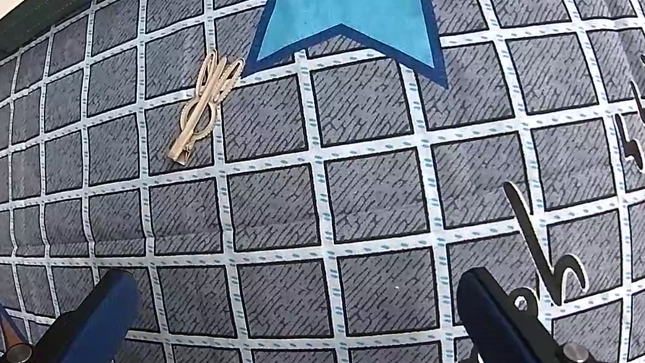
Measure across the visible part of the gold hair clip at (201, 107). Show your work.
True size ≈ 5.2 cm
Edge pixels: (175, 161), (226, 59)
Size in the image = √((226 - 175)² + (161 - 59)²) = 114 px
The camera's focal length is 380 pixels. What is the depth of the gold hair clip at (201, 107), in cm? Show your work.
Depth = focal length · true size / size in the image = 380 · 5.2 / 114 = 17.3 cm
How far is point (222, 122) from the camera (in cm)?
16.7
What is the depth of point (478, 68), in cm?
13.8
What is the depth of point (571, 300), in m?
0.12
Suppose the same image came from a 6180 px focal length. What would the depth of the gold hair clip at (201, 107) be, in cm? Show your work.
Depth = focal length · true size / size in the image = 6180 · 5.2 / 114 = 281.9 cm
